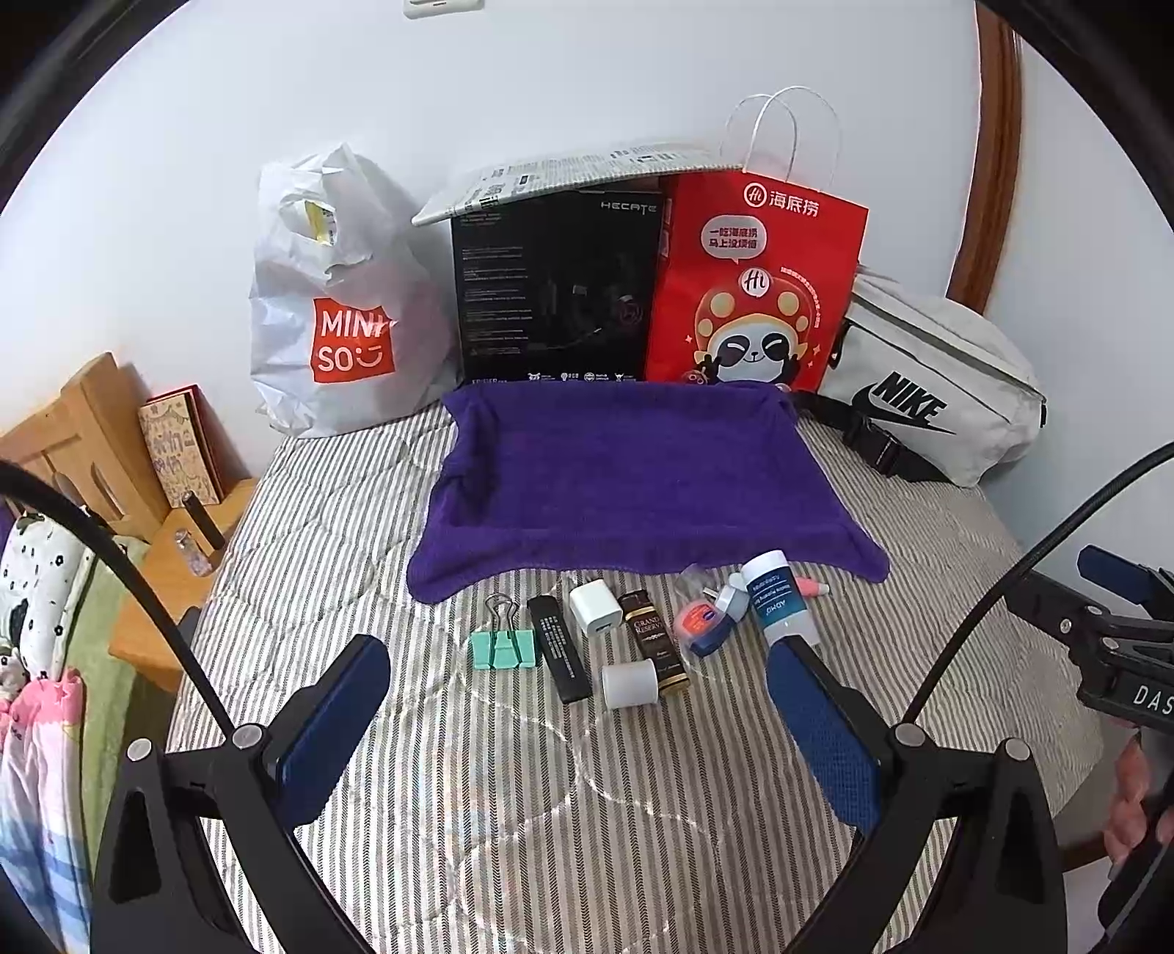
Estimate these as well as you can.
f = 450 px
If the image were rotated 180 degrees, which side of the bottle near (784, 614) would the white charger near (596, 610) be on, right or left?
Right
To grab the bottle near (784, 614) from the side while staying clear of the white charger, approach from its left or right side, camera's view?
Right
